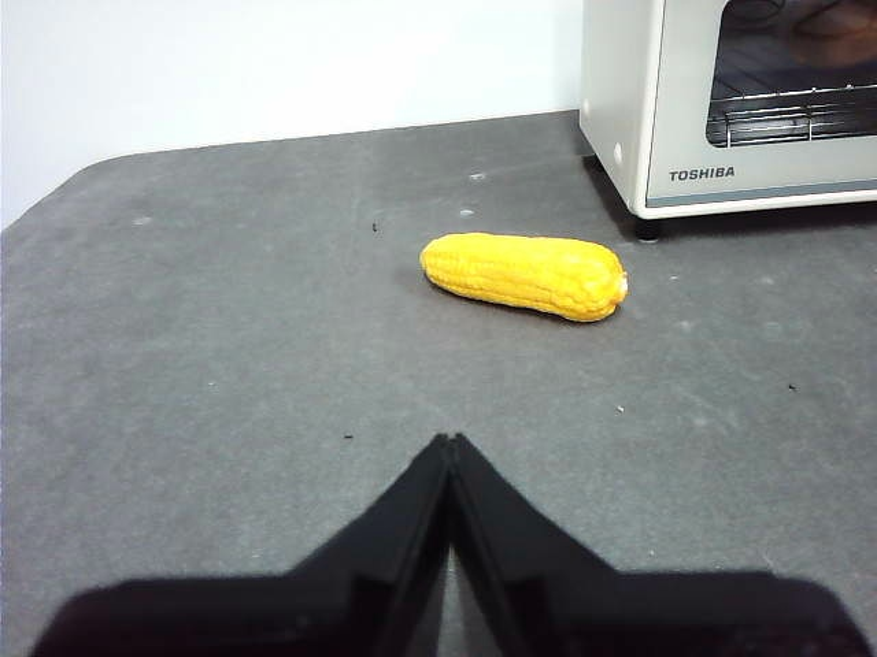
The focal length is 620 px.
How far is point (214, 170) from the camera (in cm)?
64.5
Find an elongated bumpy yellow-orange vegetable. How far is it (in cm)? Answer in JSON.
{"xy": [573, 279], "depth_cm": 34.3}
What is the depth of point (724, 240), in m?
0.43
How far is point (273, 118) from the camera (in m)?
0.70
